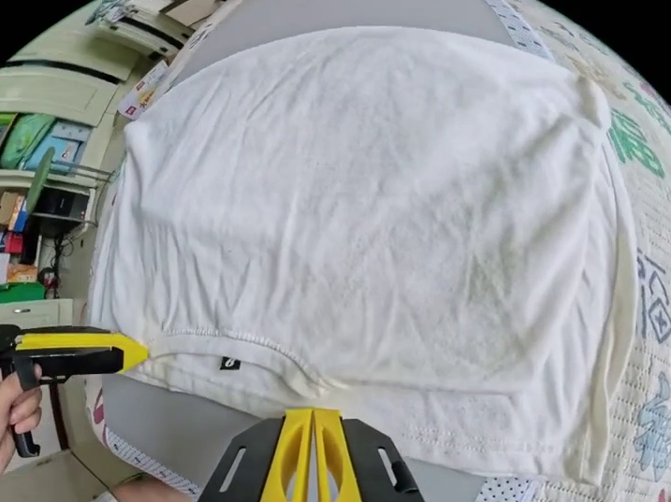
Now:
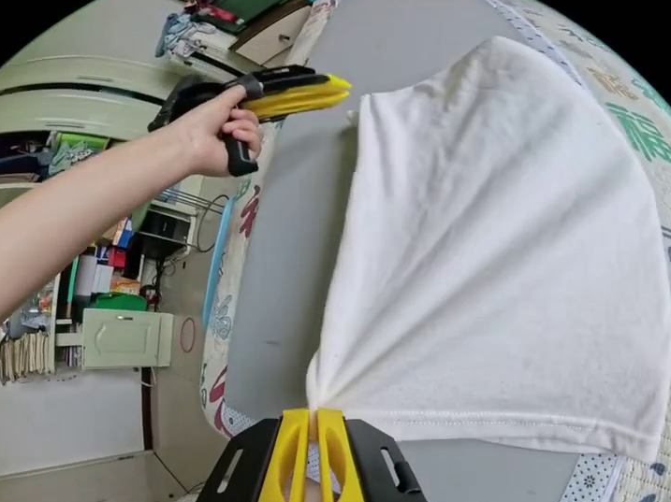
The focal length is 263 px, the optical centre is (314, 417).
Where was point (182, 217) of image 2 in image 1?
[80, 190]
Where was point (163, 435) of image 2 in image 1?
[77, 431]
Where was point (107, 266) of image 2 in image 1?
[3, 254]
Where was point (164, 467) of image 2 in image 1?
[84, 467]
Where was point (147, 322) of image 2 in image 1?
[45, 312]
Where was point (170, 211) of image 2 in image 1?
[68, 185]
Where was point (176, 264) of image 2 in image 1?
[74, 242]
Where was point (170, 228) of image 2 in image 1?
[68, 204]
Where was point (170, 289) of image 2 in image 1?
[69, 270]
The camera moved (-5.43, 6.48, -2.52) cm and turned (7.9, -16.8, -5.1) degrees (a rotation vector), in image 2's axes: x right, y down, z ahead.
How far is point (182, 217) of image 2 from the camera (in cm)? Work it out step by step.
Match in image 1: (80, 190)
Lens distortion: too large to triangulate
Depth by eye ≈ 139.1 cm
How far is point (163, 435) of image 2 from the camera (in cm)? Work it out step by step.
Match in image 1: (77, 431)
Lens distortion: too large to triangulate
Depth by eye ≈ 208.5 cm
